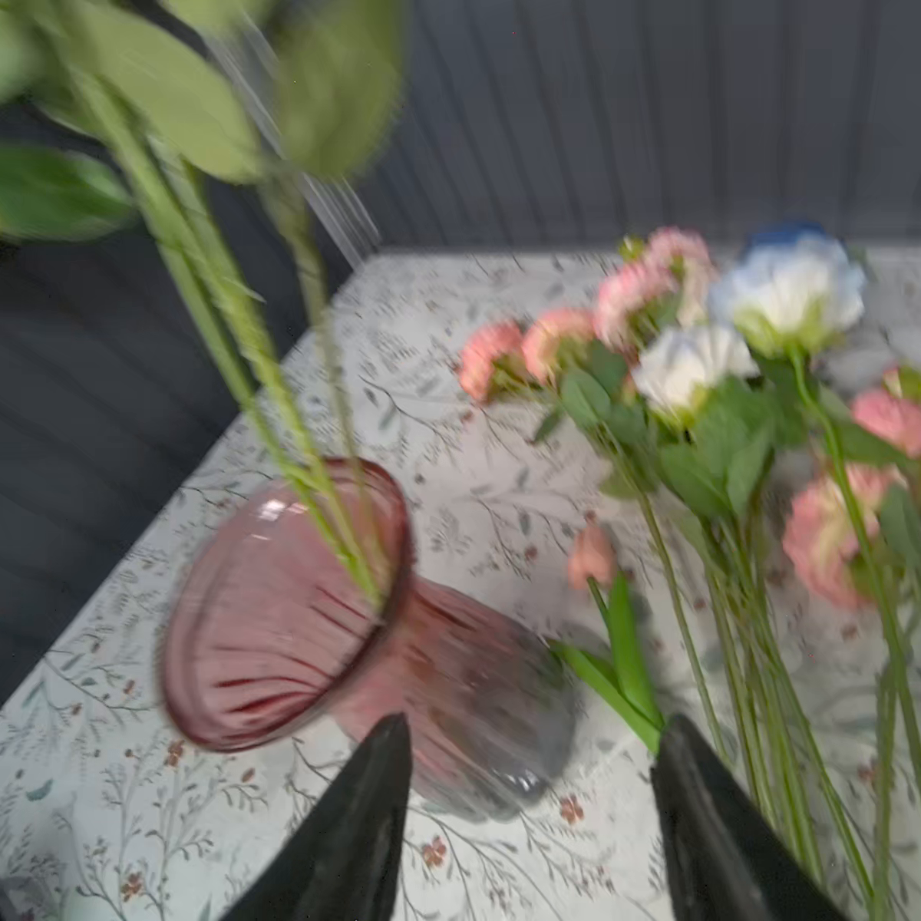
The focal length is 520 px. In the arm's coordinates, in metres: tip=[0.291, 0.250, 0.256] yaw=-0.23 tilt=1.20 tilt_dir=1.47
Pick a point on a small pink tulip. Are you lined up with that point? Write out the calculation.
Small pink tulip: pixel (593, 559)
Going straight down, the gripper lands at: (682, 859)
Gap right in the picture ≈ -0.025 m
Gap up in the picture ≈ 0.151 m
Picture right, in the arm's axes = (cos(yaw), sin(yaw)) = (cos(-0.23), sin(-0.23)) = (0.974, -0.228)
Picture up, in the arm's axes = (-sin(yaw), cos(yaw)) = (0.228, 0.974)
Move = gap right × picture right + gap up × picture up = -0.025 × (0.974, -0.228) + 0.151 × (0.228, 0.974) = (0.010, 0.153) m
Goal = tip + move = (0.291, 0.250) + (0.010, 0.153) = (0.301, 0.403) m
Distance to move = √(0.010² + 0.153²) = 0.153 m
Lined up (within 0.02 m)? 0.153 ≥ 0.02, so no
